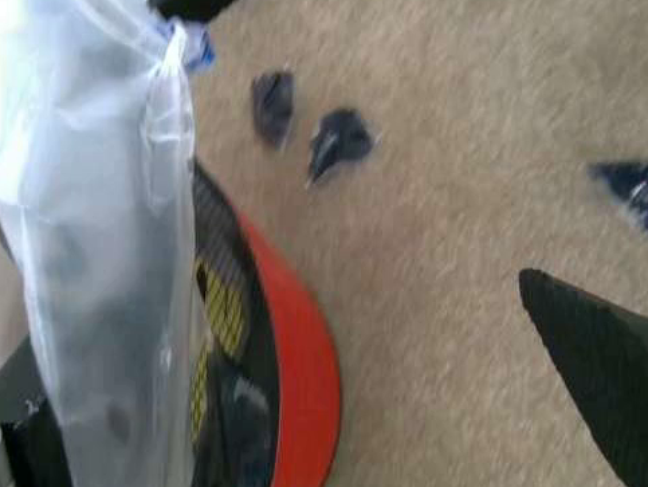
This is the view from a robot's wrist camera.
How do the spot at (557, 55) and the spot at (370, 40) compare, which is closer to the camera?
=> The spot at (557, 55)
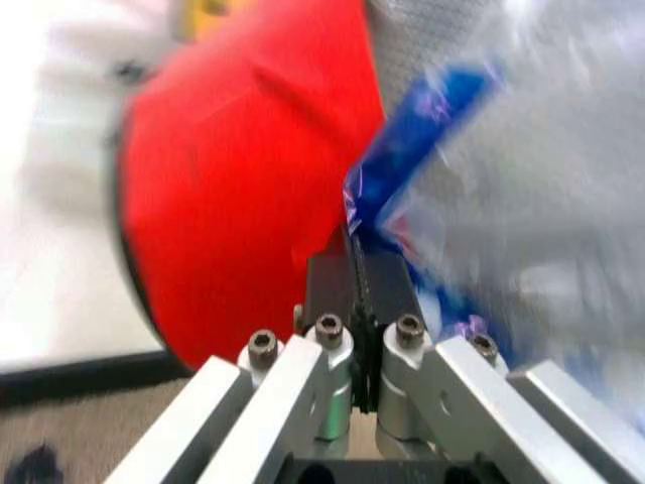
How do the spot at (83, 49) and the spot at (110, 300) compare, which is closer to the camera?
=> The spot at (83, 49)
